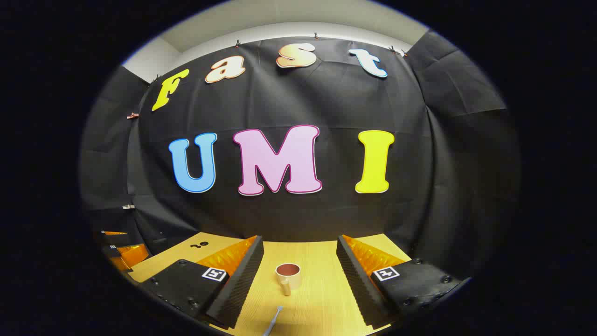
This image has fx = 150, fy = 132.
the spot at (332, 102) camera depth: 553 millimeters
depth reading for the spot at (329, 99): 551 millimeters
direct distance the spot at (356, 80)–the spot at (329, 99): 200 millimeters
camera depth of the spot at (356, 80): 541 millimeters
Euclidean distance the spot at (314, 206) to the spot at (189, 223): 743 millimeters
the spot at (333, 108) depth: 555 millimeters
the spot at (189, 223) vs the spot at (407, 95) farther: the spot at (189, 223)
